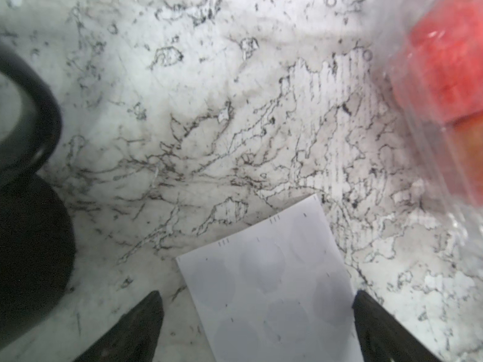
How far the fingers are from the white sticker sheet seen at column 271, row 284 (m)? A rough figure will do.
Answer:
around 0.01 meters
